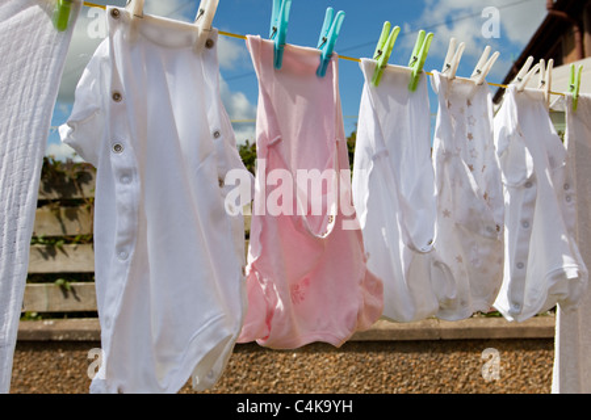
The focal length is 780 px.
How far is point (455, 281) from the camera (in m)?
1.103
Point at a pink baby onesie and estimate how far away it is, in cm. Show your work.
Pixel: (305, 217)
Endpoints: (292, 46), (313, 340)
Apparent span = √((313 - 292)² + (340 - 46)²) = 295 px
Real span ≈ 38.3 cm
Distance = focal length × real span / apparent span = 780 × 38.3 / 295 = 101.3 cm
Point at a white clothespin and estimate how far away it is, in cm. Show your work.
Pixel: (453, 58)
Endpoints: (448, 78), (456, 40)
Apparent span = √((456 - 448)² + (78 - 40)²) = 39 px
Real span ≈ 5.6 cm
Distance = focal length × real span / apparent span = 780 × 5.6 / 39 = 112.0 cm
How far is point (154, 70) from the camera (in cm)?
93.4
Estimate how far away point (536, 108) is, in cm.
122.0
